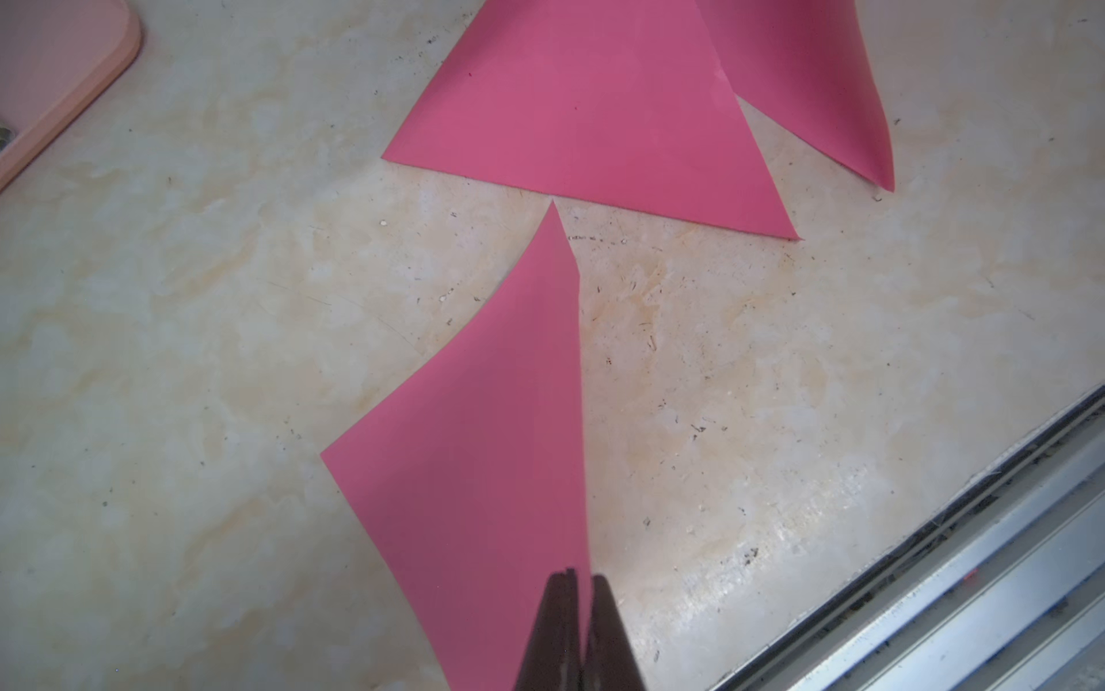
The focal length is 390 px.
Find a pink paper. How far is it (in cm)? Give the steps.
Position in the image: (458, 469)
Edges: (322, 456), (582, 446)
Apparent size = √((582 - 322)² + (456 - 446)²) = 260 px
True size ≈ 14.0 cm
Distance from the camera = focal length × true size / apparent size = 390 × 14.0 / 260 = 21.0 cm
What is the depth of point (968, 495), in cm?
19.4
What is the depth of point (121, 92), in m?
0.263
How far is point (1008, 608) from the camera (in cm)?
17.8
